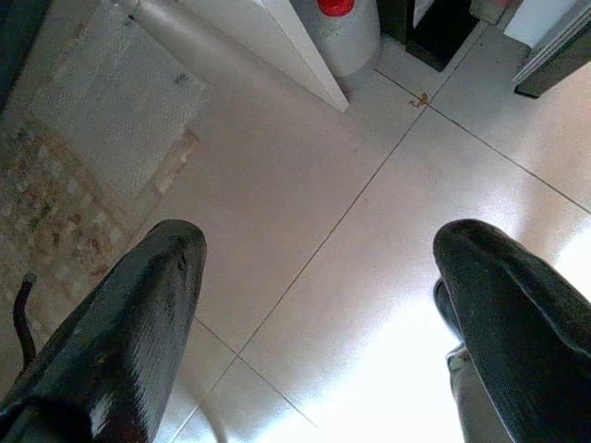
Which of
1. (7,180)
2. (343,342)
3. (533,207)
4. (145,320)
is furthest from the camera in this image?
(7,180)

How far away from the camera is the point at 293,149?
65.9 centimetres

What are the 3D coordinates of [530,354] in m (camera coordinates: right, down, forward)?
(0.040, 0.023, 0.063)

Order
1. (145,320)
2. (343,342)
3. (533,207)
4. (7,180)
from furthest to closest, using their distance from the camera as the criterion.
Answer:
1. (7,180)
2. (343,342)
3. (533,207)
4. (145,320)

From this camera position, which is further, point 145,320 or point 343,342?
point 343,342

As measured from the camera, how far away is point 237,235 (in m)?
0.70

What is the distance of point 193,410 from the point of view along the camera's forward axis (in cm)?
75.6

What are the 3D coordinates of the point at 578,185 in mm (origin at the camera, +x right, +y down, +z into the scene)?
(413, -53, 549)

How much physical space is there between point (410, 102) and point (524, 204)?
23.9cm

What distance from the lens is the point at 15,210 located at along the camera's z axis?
2.779 ft

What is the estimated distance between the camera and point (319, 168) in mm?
649

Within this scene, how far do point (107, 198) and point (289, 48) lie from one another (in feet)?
1.91

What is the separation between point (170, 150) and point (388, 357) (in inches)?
21.99

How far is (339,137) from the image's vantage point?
2.092ft

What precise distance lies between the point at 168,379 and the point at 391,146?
592 millimetres

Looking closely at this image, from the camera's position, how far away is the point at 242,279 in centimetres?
69.7

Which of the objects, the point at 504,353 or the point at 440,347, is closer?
the point at 504,353

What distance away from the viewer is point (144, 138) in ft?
2.45

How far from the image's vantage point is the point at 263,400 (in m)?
0.71

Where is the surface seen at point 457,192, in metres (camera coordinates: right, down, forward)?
(0.252, -0.046, 0.595)

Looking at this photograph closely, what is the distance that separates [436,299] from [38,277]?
0.85m

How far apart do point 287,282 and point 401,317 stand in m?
0.20

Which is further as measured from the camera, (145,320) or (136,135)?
(136,135)
